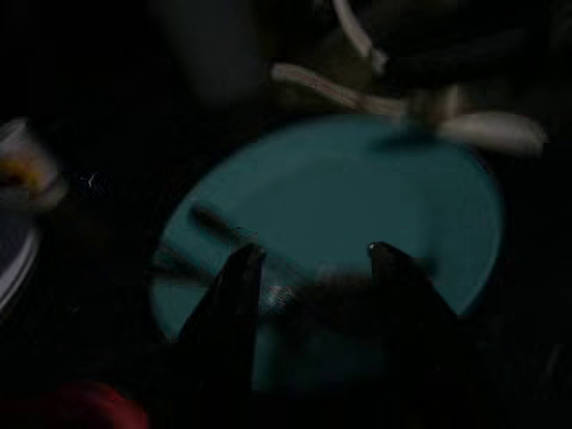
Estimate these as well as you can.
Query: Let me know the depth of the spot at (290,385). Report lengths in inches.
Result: 6 in
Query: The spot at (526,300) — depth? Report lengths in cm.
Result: 16 cm
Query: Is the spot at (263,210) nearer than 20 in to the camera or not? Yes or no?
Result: Yes
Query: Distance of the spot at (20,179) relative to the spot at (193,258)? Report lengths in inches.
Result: 10 in
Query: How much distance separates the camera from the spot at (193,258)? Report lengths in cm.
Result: 25 cm
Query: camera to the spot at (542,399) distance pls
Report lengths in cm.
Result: 13 cm
